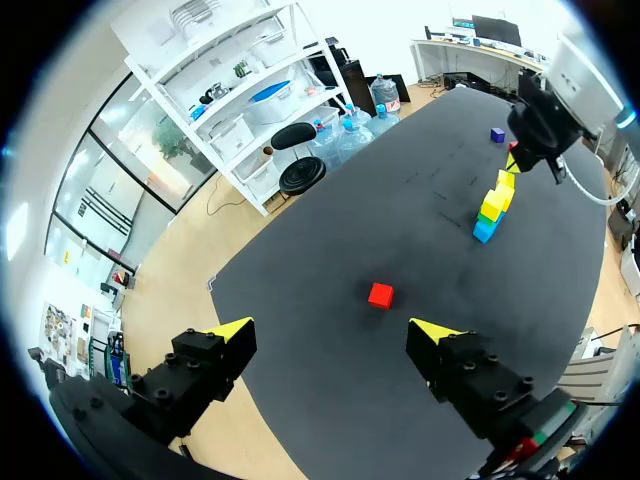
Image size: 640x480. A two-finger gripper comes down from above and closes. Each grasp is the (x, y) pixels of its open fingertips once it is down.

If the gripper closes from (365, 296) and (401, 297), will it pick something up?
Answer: Yes

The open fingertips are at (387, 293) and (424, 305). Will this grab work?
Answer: No

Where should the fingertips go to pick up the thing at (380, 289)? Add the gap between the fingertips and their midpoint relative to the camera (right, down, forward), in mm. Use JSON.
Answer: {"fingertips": [[367, 294], [398, 302]], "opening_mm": 53, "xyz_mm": [83, 86, 318]}

